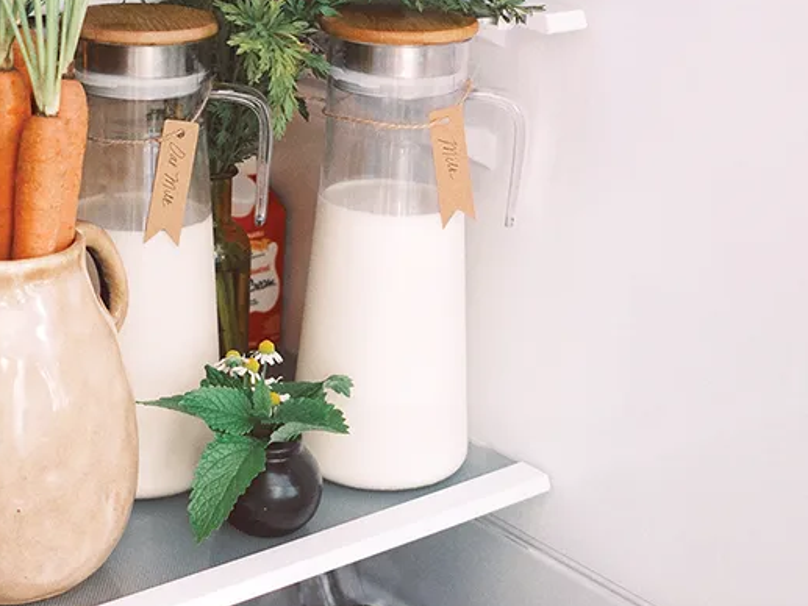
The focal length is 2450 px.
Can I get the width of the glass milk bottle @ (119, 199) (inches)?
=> 4.0 in
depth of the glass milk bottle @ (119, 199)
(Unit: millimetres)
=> 1374 mm.
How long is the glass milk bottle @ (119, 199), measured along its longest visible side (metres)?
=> Best guess, 0.276 m.
